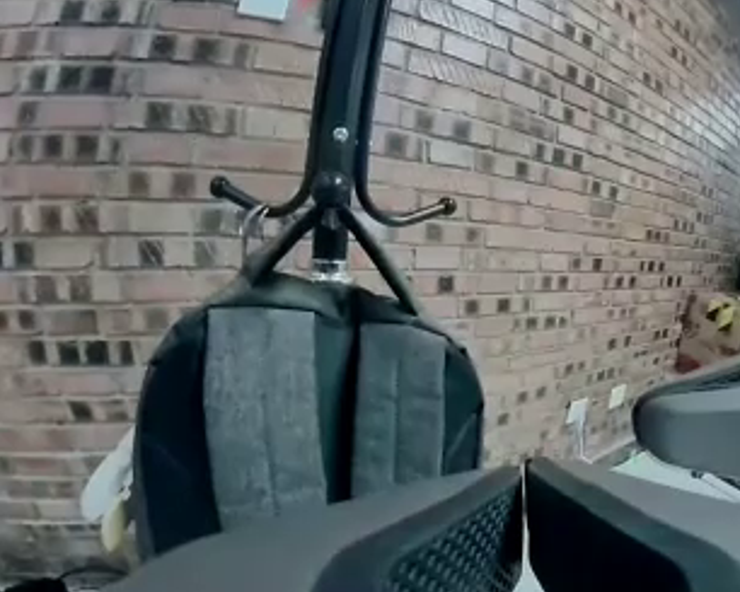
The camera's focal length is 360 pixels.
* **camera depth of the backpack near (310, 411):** 10 inches
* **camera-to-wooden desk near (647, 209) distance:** wooden desk not found
